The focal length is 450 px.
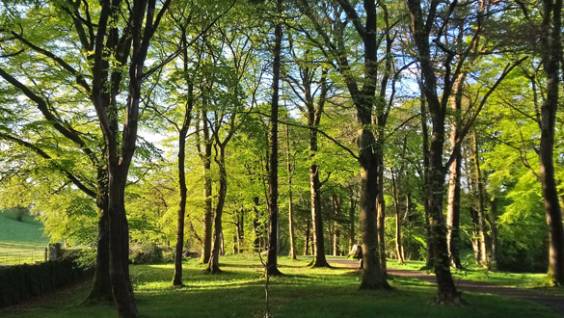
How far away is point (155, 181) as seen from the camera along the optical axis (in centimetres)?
2619

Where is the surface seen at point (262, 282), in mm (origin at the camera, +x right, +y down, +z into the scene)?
(-779, 4396, 16058)

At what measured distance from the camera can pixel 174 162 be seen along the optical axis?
23855mm

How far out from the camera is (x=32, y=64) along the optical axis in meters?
14.0

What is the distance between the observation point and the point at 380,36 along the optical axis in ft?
53.4

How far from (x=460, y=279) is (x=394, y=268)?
5895 millimetres

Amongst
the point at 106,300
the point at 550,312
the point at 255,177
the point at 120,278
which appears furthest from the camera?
the point at 255,177

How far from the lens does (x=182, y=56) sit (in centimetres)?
1839

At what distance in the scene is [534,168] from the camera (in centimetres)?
2615

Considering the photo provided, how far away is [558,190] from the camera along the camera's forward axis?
24005mm

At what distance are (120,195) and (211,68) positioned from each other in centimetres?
459

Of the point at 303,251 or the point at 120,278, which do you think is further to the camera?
the point at 303,251

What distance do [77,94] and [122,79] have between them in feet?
12.6

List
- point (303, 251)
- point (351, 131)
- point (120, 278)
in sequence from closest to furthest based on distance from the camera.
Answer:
point (120, 278) < point (351, 131) < point (303, 251)

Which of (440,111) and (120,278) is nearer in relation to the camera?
(120,278)

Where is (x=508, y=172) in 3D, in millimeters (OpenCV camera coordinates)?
(12340, 701, 27433)

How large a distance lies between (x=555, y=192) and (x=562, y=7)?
6531mm

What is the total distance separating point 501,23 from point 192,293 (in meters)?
12.3

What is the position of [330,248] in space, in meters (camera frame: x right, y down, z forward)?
(4.83, 9.62, 50.04)

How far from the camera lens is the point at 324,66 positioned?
16.9m

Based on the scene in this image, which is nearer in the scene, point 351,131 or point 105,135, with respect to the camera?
point 105,135

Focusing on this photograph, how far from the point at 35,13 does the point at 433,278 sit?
58.5ft

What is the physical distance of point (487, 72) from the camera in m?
21.4
